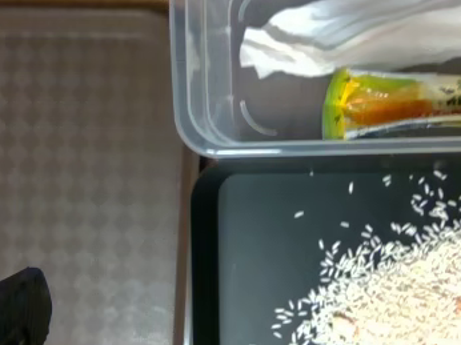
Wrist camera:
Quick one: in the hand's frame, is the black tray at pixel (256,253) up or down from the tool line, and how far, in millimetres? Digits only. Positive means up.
-111
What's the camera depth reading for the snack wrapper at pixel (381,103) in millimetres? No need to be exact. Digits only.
263
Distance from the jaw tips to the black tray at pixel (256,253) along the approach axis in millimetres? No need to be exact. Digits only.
161
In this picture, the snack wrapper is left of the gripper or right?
right
